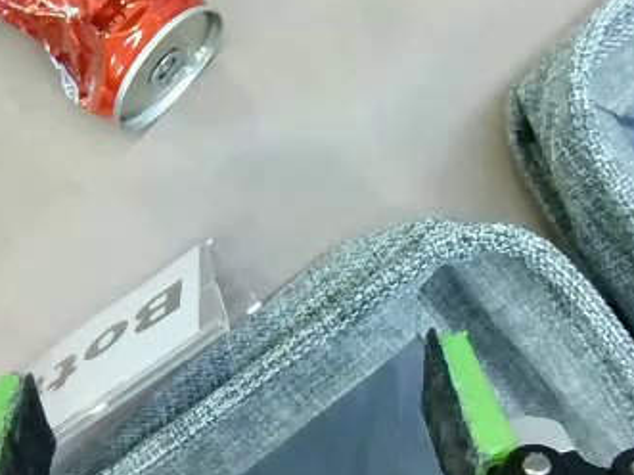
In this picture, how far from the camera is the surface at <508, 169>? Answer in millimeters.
~252 millimeters
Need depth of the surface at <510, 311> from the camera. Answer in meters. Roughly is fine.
~0.20 meters
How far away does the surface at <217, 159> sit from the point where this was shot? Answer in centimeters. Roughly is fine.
~25 centimeters
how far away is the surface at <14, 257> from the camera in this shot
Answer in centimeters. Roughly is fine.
~25 centimeters
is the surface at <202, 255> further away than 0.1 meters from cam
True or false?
True
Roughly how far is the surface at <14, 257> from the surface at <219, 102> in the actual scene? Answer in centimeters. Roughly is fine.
~10 centimeters
